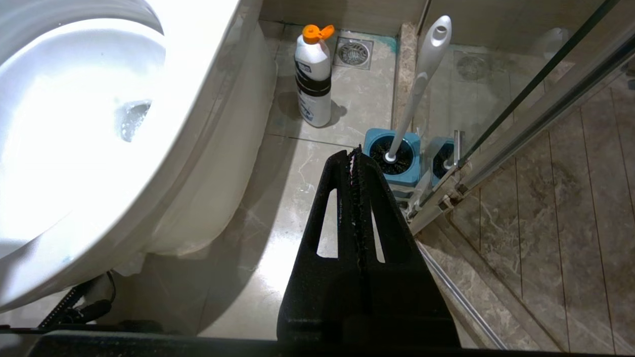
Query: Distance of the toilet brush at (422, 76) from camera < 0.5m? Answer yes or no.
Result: Yes
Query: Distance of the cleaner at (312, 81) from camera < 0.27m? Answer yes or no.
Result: No
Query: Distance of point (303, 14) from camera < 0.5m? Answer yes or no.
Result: No
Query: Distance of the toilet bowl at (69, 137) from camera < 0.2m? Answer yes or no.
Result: No
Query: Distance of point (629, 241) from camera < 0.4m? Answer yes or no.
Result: No
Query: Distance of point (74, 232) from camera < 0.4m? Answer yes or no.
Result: Yes
